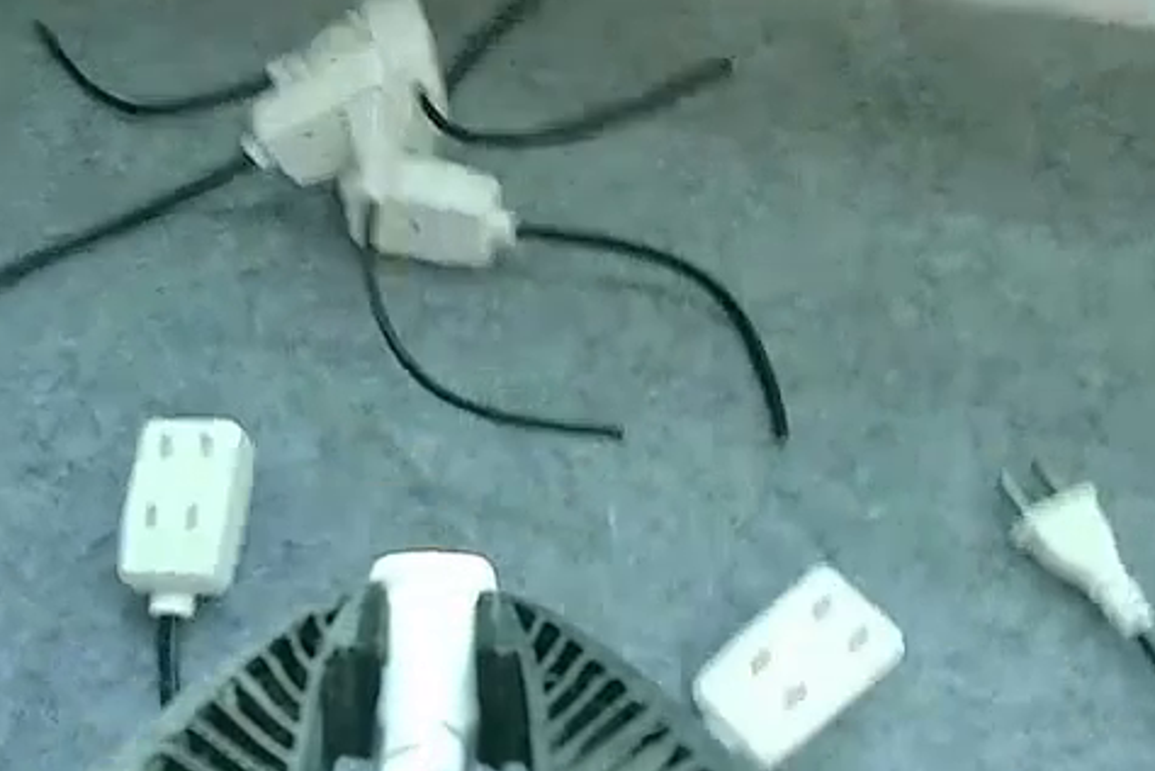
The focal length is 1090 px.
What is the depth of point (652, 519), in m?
0.322
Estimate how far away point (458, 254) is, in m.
0.366
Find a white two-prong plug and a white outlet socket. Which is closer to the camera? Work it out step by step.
White two-prong plug: at (429, 704), depth ≈ 11.6 cm
White outlet socket: at (188, 504), depth ≈ 31.0 cm
Depths: 11.6 < 31.0
Closer: white two-prong plug
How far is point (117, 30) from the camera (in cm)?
44.5
